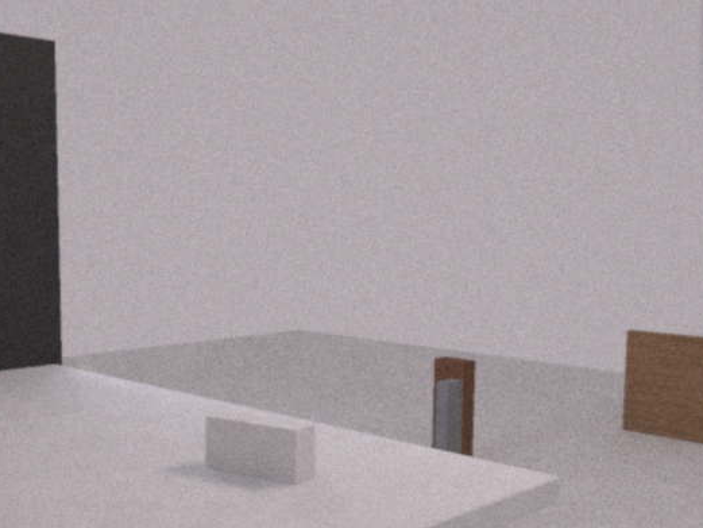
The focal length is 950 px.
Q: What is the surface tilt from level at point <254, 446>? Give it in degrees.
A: 90
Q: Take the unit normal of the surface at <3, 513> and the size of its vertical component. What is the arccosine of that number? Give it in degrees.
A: 0
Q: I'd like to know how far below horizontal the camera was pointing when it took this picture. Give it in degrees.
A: 3
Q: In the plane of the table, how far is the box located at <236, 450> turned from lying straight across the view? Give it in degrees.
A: 32
